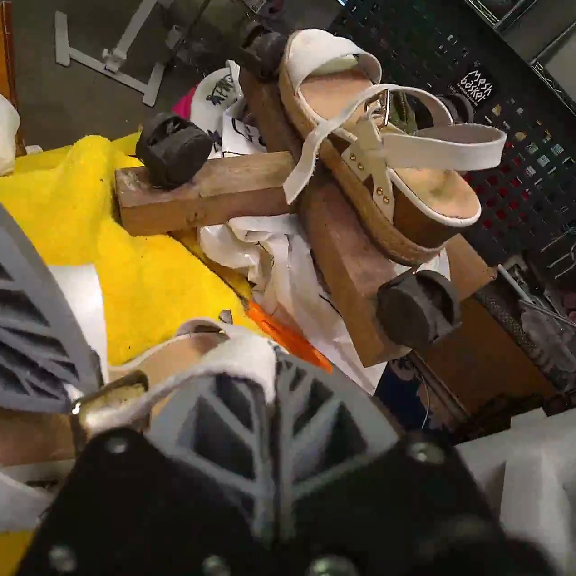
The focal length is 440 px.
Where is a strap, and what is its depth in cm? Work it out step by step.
Location: (312, 46)
Edge pixels: (286, 63), (369, 53)
Apparent size = sqrt((369 - 286)^2 + (63 - 53)^2) = 84 px
Physical size: about 7.3 cm
Distance from the camera = focal length * physical size / apparent size = 440 * 7.3 / 84 = 38.2 cm
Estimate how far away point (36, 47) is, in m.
1.796
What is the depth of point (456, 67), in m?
0.606
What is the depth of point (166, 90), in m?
2.220
